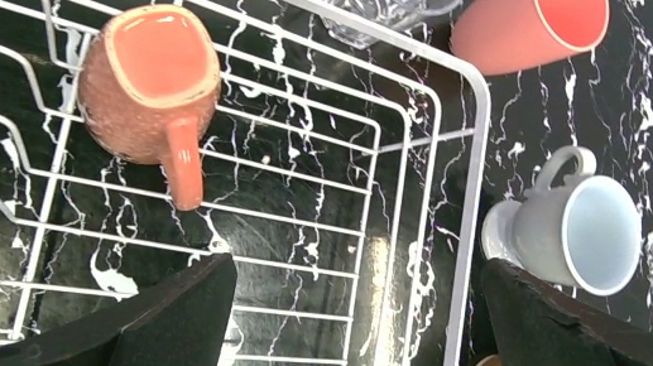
**Question:** The pale blue-white mug at (585, 234): left or right of the hand?
A) right B) left
**Answer:** A) right

**Question:** If the gripper were to line up with the dish rack at (462, 277), would it shift left or right?
A) left B) right
**Answer:** B) right

**Question:** Camera-to-pale blue-white mug at (585, 234) range?
A) 251 millimeters B) 391 millimeters C) 951 millimeters D) 610 millimeters
**Answer:** B) 391 millimeters

**Question:** What is the projected distance from the fingertips to the dish rack at (462, 277) along the approach direction?
A) 118 millimeters B) 62 millimeters
**Answer:** B) 62 millimeters

